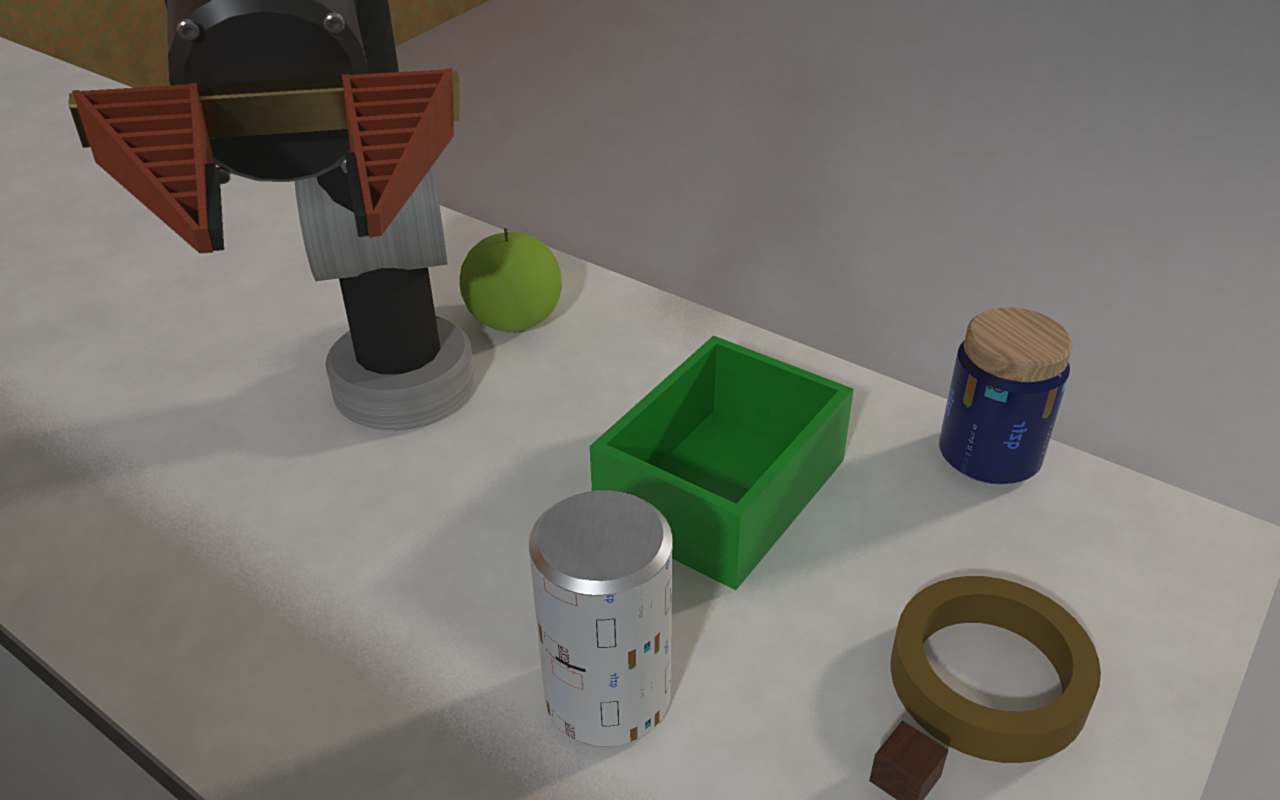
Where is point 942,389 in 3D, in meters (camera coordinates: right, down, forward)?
(0.613, -0.021, 2.193)

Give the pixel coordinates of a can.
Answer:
(603, 615)

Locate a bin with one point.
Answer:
(726, 453)

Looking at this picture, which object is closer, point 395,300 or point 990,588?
point 990,588

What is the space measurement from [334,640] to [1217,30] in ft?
13.417

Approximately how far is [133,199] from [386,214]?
87.4 cm

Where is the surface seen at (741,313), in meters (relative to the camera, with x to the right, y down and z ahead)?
(0.227, -0.193, 2.415)

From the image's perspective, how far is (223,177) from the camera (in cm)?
29.3

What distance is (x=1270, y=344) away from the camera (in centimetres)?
230.2

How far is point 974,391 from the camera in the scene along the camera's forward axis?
65.9cm

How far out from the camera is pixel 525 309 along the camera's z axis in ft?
2.621

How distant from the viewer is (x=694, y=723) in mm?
558

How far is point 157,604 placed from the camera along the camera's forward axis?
0.625 meters

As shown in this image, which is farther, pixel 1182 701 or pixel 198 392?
pixel 198 392

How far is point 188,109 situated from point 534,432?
1.607 feet

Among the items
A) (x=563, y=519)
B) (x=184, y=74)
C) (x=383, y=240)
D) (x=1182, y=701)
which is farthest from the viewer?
(x=383, y=240)

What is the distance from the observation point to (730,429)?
0.737 metres

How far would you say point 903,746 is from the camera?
51.7 centimetres

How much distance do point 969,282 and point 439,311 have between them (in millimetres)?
1898
